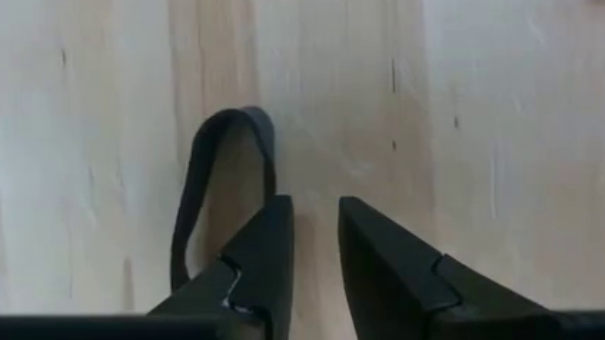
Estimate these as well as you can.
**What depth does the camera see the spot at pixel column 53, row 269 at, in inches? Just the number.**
5.7

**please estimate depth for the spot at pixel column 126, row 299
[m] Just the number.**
0.140

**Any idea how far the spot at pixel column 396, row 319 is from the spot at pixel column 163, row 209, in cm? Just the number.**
8.2

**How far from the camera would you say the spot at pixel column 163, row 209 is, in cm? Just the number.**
13.4

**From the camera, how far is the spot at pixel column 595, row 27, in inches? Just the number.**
4.2

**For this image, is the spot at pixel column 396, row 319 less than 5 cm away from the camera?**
No.

